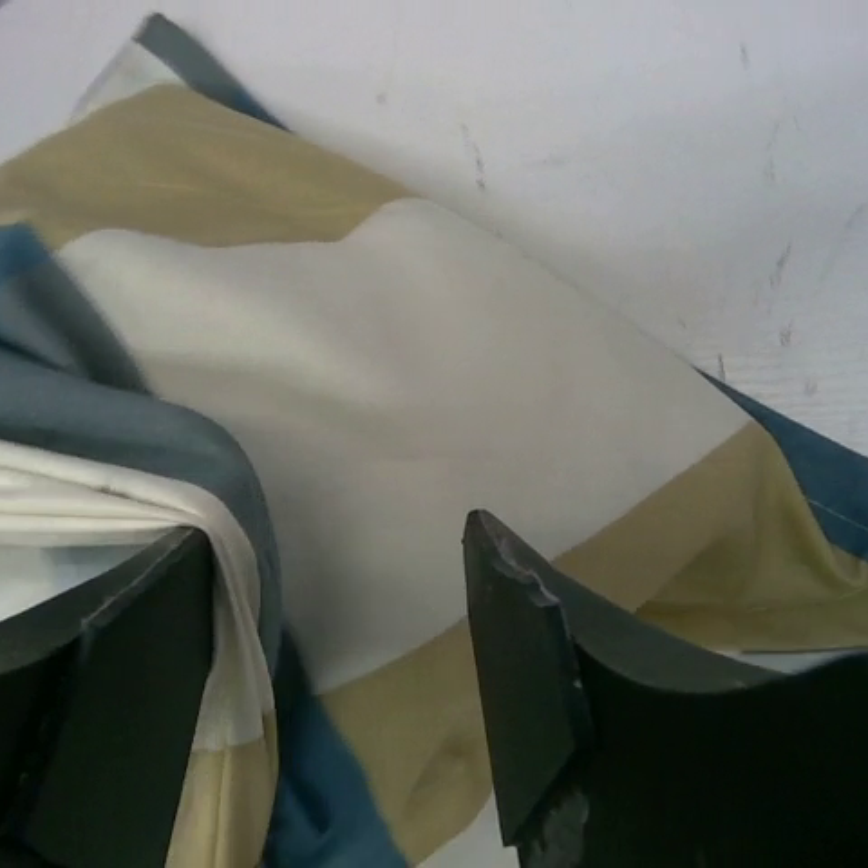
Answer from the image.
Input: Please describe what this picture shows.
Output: The picture shows a dark two-jawed gripper over a crumpled, multicoloured striped piece of fabric lying on a white, scuffed surface.
Input: Please estimate how far the spot at (340, 597) lies ahead of the gripper tips along its pointing axis.
Output: About 0.7 in along the axis.
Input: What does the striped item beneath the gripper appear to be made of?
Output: It appears to be made of woven fabric.
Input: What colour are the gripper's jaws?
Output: The gripper's jaws are black.
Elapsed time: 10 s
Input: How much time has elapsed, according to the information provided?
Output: 10 seconds
